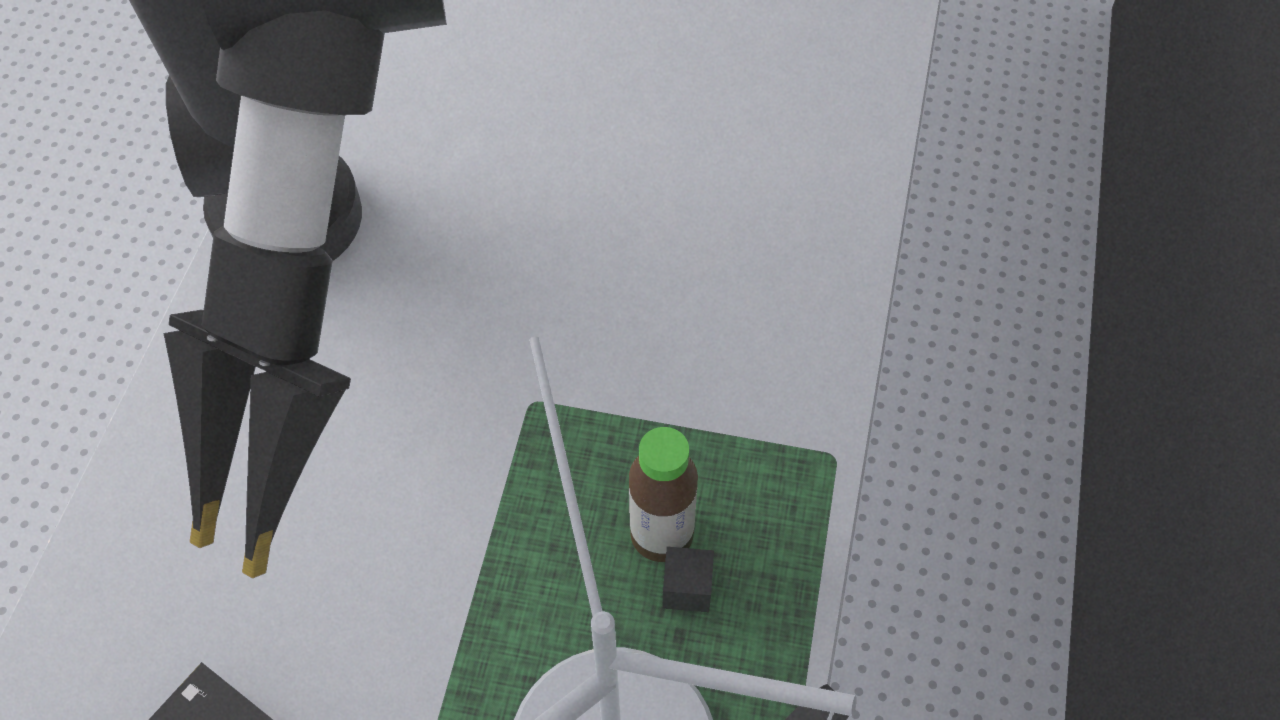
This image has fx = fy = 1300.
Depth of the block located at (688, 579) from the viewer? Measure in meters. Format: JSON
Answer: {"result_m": 0.830}
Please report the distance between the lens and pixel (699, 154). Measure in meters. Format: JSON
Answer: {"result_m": 1.054}
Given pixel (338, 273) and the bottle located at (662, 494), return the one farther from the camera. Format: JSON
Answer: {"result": "pixel (338, 273)"}
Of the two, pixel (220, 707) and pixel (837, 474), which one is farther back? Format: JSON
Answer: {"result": "pixel (837, 474)"}
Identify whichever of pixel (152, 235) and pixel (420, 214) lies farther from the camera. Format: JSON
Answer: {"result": "pixel (152, 235)"}
